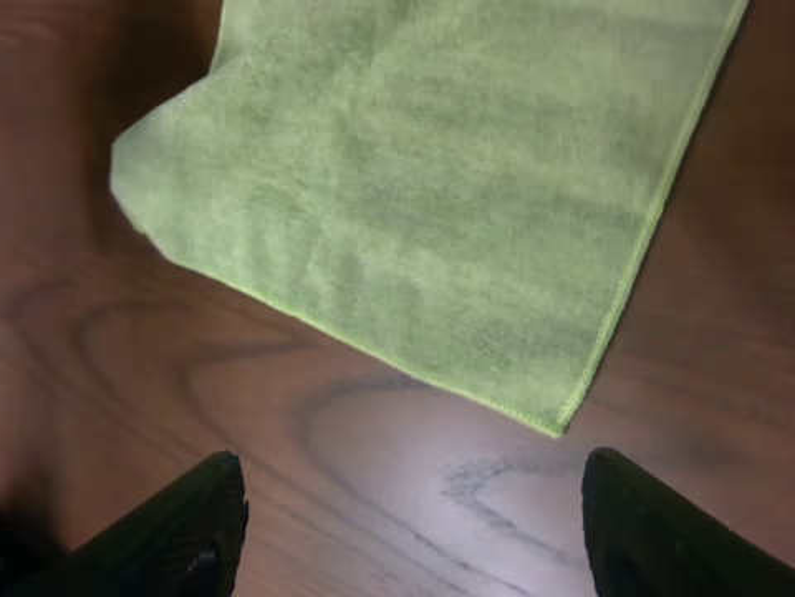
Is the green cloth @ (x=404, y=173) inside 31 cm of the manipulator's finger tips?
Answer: yes
